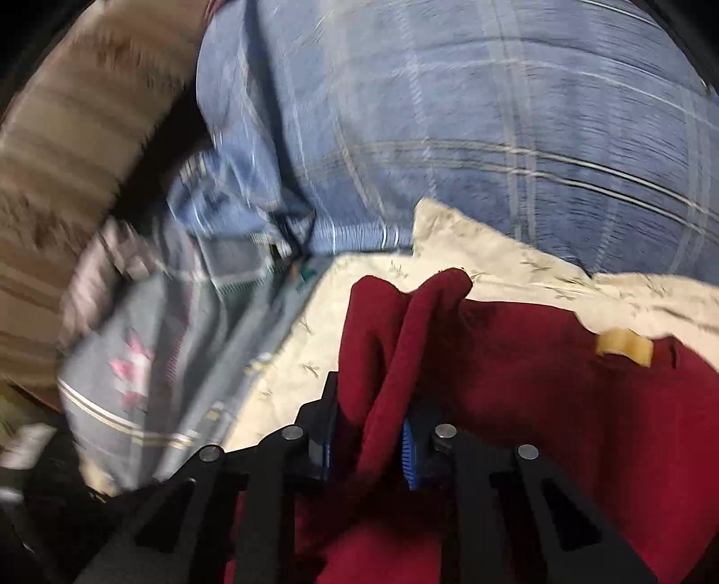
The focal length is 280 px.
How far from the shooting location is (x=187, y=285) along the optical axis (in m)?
0.29

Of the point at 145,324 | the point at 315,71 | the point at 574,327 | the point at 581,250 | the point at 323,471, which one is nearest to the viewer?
the point at 323,471

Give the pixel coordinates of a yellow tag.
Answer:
(624, 345)

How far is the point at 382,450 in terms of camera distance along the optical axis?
7.8cm

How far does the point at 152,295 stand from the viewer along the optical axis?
27.6cm

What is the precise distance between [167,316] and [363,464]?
0.31 metres

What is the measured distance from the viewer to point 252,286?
1.061 ft

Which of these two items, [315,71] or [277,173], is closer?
[315,71]

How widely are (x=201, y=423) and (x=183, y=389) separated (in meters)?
0.06

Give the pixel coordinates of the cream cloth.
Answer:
[517, 265]

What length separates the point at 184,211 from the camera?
0.32 metres

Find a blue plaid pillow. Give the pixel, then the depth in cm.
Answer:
[494, 134], 15.7 cm

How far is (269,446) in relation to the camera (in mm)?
70

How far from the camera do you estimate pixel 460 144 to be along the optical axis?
177 millimetres

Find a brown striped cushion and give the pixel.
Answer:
(76, 121)

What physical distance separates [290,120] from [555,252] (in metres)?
0.31

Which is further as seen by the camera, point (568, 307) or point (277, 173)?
point (277, 173)

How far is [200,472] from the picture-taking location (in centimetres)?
5.7

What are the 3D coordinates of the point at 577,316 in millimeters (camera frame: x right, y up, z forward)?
(151, -7, 153)

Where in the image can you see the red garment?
[539, 395]

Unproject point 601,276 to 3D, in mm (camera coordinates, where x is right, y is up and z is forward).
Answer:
(194, 25, 163)

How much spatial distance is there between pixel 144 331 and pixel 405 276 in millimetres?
317
